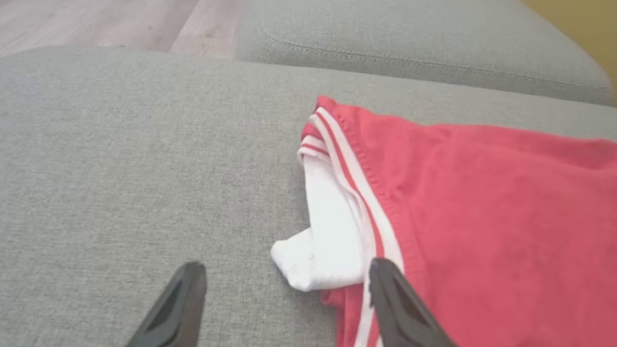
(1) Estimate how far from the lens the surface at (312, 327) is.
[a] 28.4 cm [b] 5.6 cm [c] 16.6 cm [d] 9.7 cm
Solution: c
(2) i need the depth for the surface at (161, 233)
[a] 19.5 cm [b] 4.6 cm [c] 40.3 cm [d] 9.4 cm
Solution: a
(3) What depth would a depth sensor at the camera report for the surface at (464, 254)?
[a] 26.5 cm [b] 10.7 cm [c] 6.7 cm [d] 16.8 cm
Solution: d
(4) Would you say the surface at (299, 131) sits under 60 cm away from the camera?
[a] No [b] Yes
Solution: b
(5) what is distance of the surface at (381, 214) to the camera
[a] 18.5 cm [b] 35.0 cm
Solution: a
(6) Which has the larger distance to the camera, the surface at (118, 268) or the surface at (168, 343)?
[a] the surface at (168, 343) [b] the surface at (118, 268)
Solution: b
